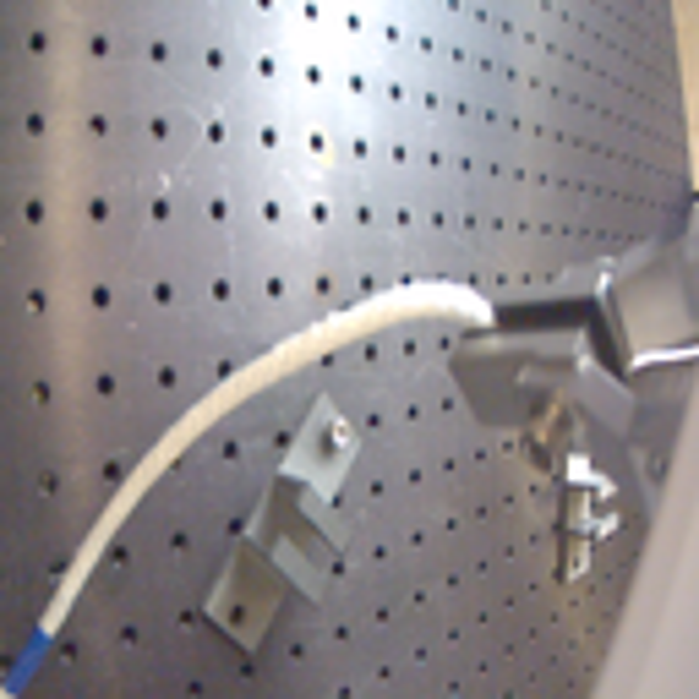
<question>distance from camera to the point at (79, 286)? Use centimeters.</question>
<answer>19.4 centimeters.</answer>
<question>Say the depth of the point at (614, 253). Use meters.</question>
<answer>0.419 meters.</answer>
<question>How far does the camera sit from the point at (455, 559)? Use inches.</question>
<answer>12.2 inches.</answer>
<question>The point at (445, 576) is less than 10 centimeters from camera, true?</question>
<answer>No.</answer>
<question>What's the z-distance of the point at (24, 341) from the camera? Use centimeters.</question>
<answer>18.2 centimeters.</answer>
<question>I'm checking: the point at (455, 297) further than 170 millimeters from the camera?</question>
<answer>No.</answer>
